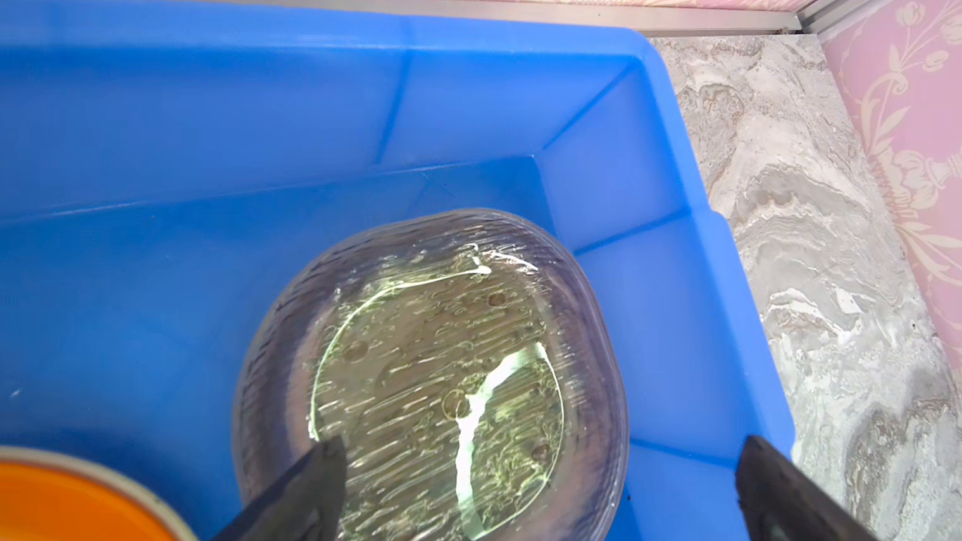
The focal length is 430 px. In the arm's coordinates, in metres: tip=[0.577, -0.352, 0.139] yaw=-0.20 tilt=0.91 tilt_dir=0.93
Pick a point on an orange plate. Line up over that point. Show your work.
Orange plate: at (42, 536)
Spot straight below the gripper: (426, 417)
Offset right in the picture ≈ -0.108 m
Offset up in the picture ≈ -0.023 m
Picture right, in the arm's axes = (cos(yaw), sin(yaw)) = (cos(-0.20), sin(-0.20)) = (0.980, -0.199)
Picture up, in the arm's axes = (-sin(yaw), cos(yaw)) = (0.199, 0.980)
Move = offset right × picture right + offset up × picture up = -0.108 × (0.980, -0.199) + (-0.023) × (0.199, 0.980) = (-0.110, -0.001) m
New position = tip + move = (0.577, -0.352) + (-0.110, -0.001) = (0.467, -0.353) m
Length of the move = √((-0.110)² + (-0.001)²) = 0.110 m
Already lined up (within 0.02 m)? 0.110 ≥ 0.02, so no
